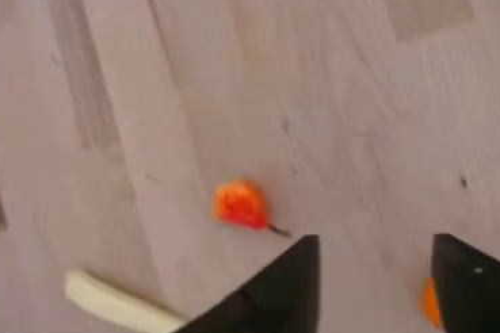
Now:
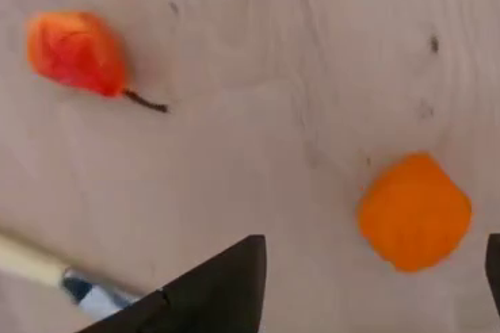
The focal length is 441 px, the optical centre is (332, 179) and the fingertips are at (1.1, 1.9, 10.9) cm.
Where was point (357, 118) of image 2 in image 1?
[415, 231]
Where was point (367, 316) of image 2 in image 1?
out of view
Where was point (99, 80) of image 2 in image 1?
[253, 220]
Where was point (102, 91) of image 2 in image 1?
[254, 226]
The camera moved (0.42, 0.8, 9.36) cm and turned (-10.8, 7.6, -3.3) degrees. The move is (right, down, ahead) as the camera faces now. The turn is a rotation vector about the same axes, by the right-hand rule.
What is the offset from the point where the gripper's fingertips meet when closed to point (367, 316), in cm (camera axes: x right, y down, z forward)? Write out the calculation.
In image 1: out of view, so can't triangulate
Depth ≈ 19.3 cm
Right of the camera = (x - centre x) * depth / focal length = (367 - 332) * 19.3 / 441 = 1.5 cm
Down from the camera = (y - centre y) * depth / focal length = (316 - 179) * 19.3 / 441 = 6.0 cm
Offset = (right, down, depth) - fingertips = (1.5, 6.0, 19.3) - (1.1, 1.9, 10.9) = (0.4, 4.1, 8.4) cm
If I closed now, would that point be between the fingertips? no
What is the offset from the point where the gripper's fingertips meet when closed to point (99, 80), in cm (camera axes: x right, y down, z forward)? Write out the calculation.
In image 1: (253, 220)
Lens distortion: small
With the camera's turn undone = (253, 220) rotated by (10.8, -7.6, 3.3) degrees = (191, 130)
Disparity in x = 191 - 99 = 92 px
Pixels from centre = 191 - 332 = -141 px
Depth = (focal length * move right - pixels from centre * move ahead) / disparity = (441 * 0.42 - (-141) * 9.36) / 92 = (185.22 - (-1319.76)) / 92 = 1504.98 / 92 = 16.4 cm
Right of the camera = (x - centre x) * depth / focal length = (99 - 332) * 16.4 / 441 = -8.7 cm
Down from the camera = (y - centre y) * depth / focal length = (80 - 179) * 16.4 / 441 = -3.7 cm
Offset = (right, down, depth) - fingertips = (-8.7, -3.7, 16.4) - (1.1, 1.9, 10.9) = (-9.8, -5.6, 5.5) cm
If I closed now, would that point be between the fingertips? no
